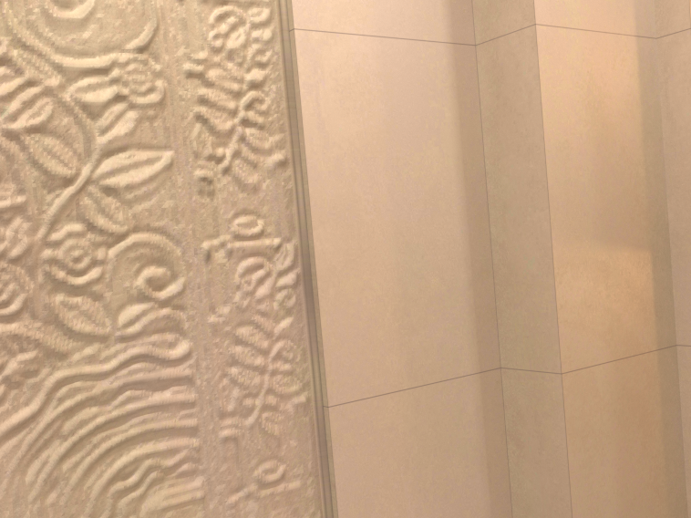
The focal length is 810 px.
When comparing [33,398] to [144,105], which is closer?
[33,398]

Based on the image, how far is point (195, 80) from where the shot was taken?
4.21 ft

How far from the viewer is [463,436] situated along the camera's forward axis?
1.56 metres

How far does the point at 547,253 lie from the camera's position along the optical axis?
1.51 meters

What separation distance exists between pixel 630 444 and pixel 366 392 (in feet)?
1.90

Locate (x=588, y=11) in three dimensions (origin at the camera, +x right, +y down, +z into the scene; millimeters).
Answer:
(464, -473, 1580)

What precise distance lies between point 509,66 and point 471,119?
0.12 meters

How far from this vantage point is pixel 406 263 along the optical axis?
1487 mm

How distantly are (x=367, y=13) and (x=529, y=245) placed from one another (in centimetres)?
52

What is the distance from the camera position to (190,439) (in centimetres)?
126

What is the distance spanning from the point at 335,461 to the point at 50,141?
694mm

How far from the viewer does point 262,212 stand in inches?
52.9

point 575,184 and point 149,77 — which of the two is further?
point 575,184

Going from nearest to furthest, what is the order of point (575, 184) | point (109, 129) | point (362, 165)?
point (109, 129) → point (362, 165) → point (575, 184)

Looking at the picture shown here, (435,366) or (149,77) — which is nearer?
(149,77)

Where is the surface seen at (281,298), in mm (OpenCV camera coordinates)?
(-108, 67, 1356)

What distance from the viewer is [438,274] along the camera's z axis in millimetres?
1532

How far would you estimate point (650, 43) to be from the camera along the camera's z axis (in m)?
1.69

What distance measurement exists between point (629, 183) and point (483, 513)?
717 millimetres

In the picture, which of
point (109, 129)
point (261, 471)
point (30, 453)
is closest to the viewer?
point (30, 453)

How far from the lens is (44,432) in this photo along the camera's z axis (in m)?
1.12

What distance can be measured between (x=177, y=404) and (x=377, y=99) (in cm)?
64

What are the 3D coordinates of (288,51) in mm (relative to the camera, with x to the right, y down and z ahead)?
(-96, -349, 1372)
